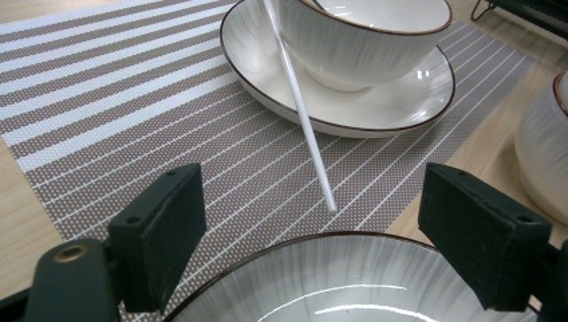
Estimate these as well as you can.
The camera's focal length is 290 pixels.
**Compare the depth of pixel (71, 52) and the thin white chopstick at pixel (299, 106). Which is farther? Reply in plain English.**
Ranking pixel (71, 52) and the thin white chopstick at pixel (299, 106) by depth, the farther comes out as pixel (71, 52).

**Can you tell how far pixel (14, 187) is from the camera? Reply in plain English.**
The camera is separated from pixel (14, 187) by 14.9 centimetres.

**Which sits in front relative to the camera, pixel (52, 70) or pixel (535, 260)? Reply in plain English.**
In this photo, of pixel (52, 70) and pixel (535, 260), the one closer to the camera is pixel (535, 260).

